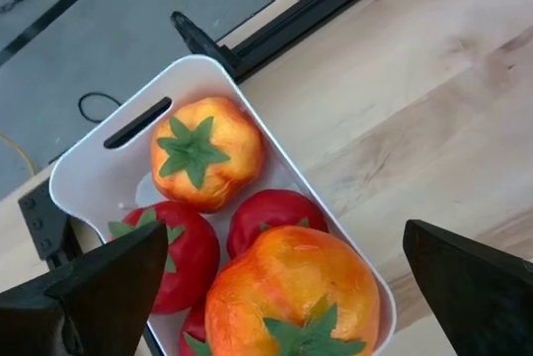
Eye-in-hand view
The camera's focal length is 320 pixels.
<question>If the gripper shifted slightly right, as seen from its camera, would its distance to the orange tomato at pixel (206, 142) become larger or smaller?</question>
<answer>larger</answer>
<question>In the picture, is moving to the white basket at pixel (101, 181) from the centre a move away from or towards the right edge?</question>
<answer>away from</answer>
